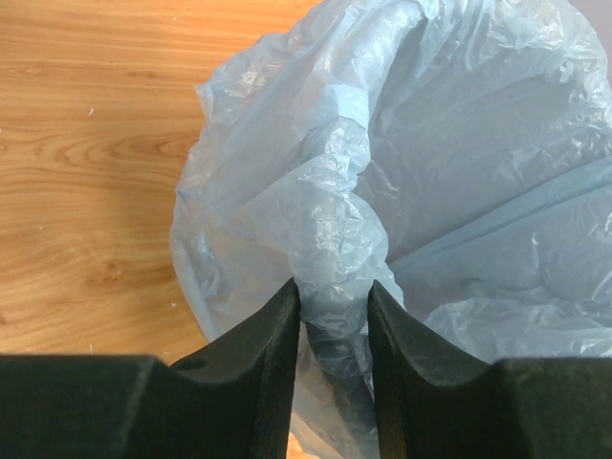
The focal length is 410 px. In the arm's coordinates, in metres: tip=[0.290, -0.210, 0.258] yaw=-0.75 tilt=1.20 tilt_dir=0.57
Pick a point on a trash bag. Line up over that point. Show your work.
Trash bag: at (414, 162)
Where the gripper would land: (180, 313)
Offset right in the image ≈ 0.109 m
Offset up in the image ≈ 0.102 m
Image right, in the arm's axes = (cos(yaw), sin(yaw)) = (cos(-0.75), sin(-0.75)) = (0.732, -0.682)
Image up, in the arm's axes = (-sin(yaw), cos(yaw)) = (0.682, 0.732)
Move = offset right × image right + offset up × image up = 0.109 × (0.732, -0.682) + 0.102 × (0.682, 0.732) = (0.149, 0.000) m
Goal = tip + move = (0.290, -0.210) + (0.149, 0.000) = (0.439, -0.210) m
Distance to move = √(0.149² + 0.000²) = 0.149 m
Lined up before the move (within 0.02 m)? 0.149 ≥ 0.02, so no
